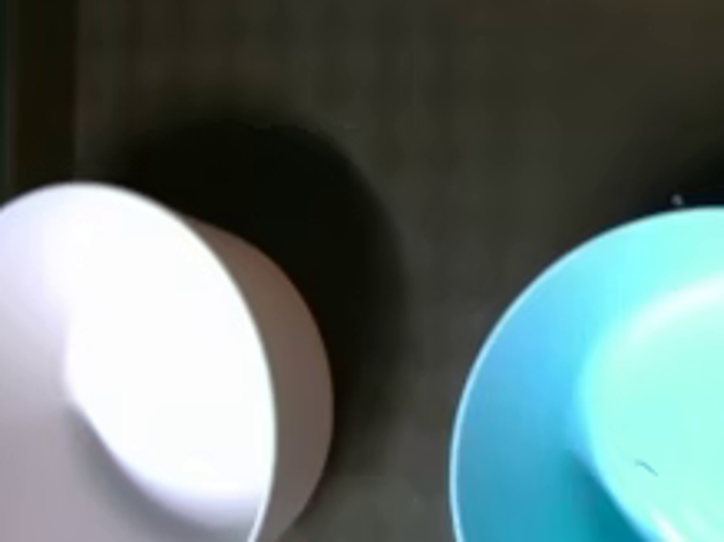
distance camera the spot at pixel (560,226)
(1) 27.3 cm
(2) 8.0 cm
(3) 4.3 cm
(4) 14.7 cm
1
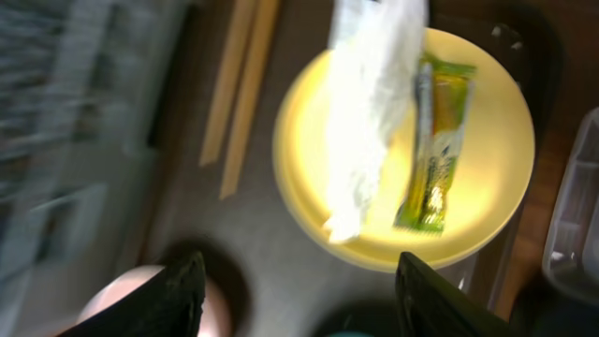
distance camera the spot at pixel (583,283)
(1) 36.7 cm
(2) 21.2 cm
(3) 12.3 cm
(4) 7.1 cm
2
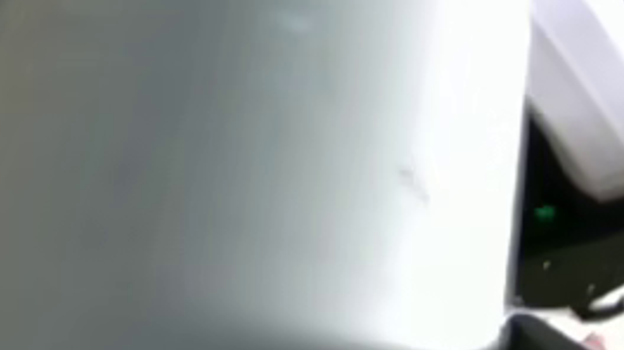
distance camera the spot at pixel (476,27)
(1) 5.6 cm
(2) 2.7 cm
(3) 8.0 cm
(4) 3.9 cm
3
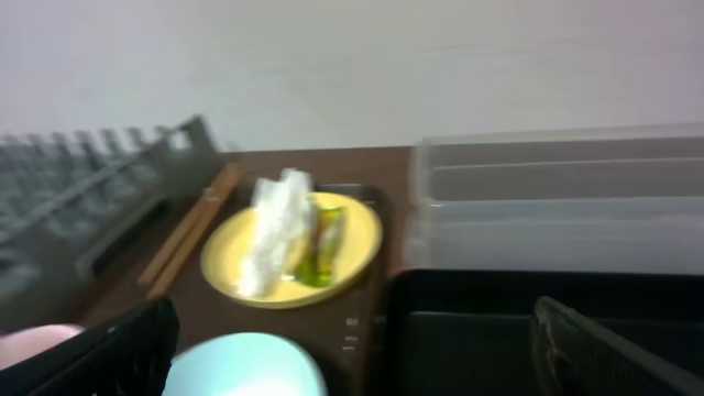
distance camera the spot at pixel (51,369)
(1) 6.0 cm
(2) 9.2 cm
1
